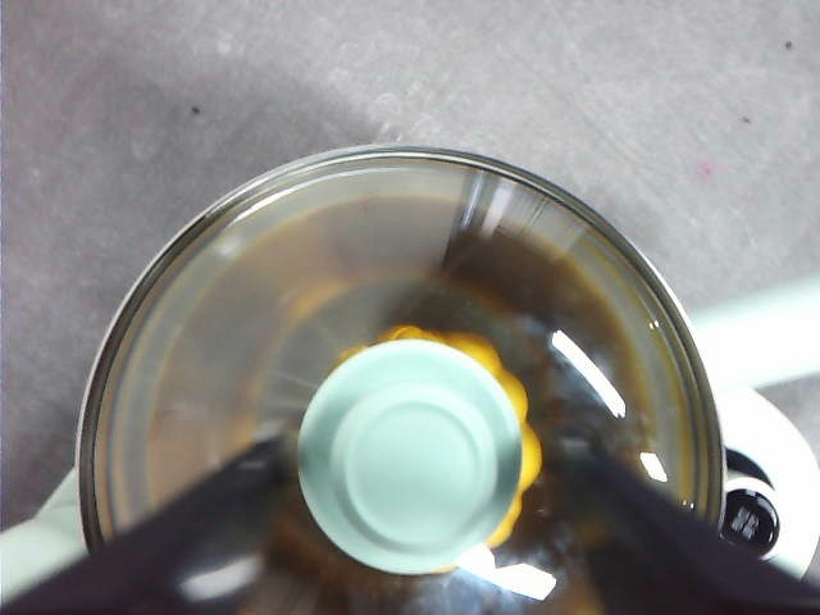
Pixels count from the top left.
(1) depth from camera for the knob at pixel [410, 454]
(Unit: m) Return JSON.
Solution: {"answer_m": 0.102}
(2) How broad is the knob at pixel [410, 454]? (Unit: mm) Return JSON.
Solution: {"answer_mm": 43}
